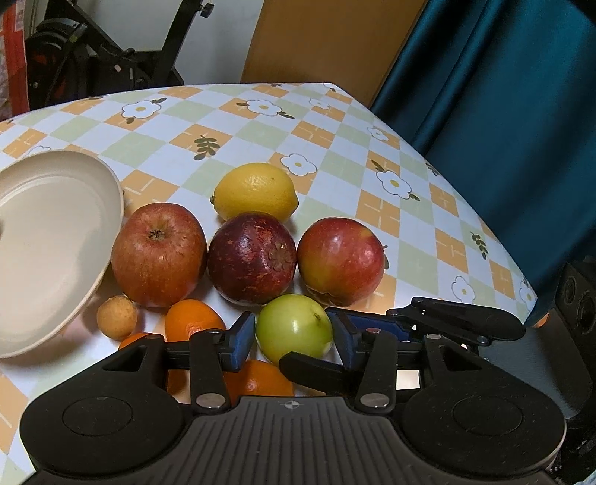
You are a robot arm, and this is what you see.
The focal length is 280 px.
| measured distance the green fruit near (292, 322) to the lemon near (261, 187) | 9.7 cm. |
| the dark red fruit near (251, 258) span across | 5.4 cm. |
